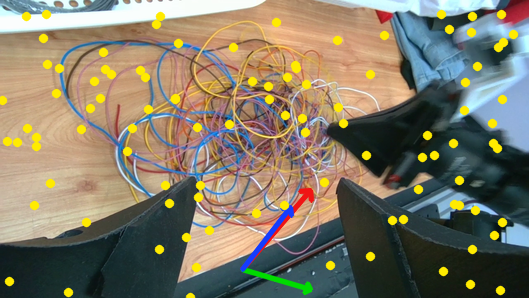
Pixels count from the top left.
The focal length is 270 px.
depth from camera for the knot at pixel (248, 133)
Close to 33.6 centimeters.
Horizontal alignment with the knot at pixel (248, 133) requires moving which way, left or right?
My answer: left.
